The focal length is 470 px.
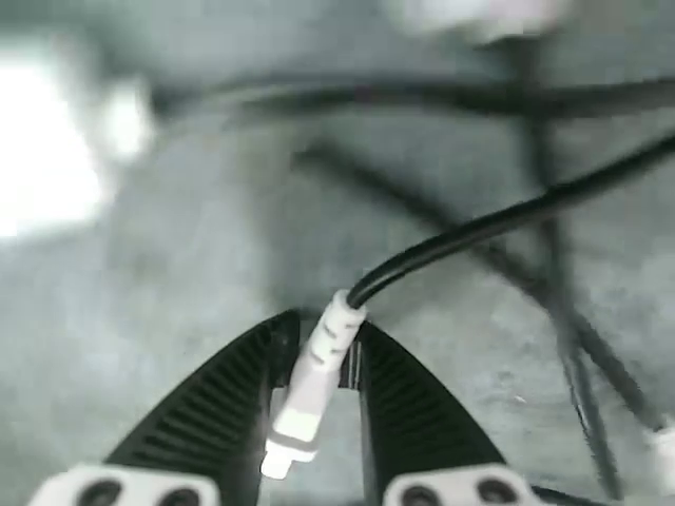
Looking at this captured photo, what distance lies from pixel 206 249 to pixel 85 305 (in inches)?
1.42

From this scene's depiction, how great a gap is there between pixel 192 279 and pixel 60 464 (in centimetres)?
9.6

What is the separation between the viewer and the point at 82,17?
8.1 centimetres

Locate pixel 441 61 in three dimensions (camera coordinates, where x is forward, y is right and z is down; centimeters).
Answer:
(8.7, 1.7, -3.5)

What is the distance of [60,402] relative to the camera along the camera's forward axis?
13.9 cm

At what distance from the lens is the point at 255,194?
0.101 meters

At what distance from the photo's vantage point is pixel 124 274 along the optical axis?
0.369 ft

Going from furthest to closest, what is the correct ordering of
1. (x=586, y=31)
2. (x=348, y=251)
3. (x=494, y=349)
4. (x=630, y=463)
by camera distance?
(x=630, y=463) > (x=494, y=349) > (x=348, y=251) > (x=586, y=31)

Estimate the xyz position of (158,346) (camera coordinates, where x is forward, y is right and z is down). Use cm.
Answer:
(12.7, -5.0, 2.5)

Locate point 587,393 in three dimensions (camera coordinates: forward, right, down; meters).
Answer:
(0.143, 0.072, 0.042)

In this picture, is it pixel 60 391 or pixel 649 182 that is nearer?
pixel 649 182

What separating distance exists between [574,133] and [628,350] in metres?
0.071

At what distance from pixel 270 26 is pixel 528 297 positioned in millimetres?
86

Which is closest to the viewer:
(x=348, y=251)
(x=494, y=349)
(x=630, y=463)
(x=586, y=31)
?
(x=586, y=31)

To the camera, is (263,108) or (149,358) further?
(149,358)

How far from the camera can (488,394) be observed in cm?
14.3

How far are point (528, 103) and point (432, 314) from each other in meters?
0.056

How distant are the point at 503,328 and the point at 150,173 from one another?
0.309 ft

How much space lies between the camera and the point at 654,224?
0.109 metres

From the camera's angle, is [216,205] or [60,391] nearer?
[216,205]

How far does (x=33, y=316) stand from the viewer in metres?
0.119

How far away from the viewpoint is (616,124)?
0.095m

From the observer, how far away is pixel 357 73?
87 millimetres
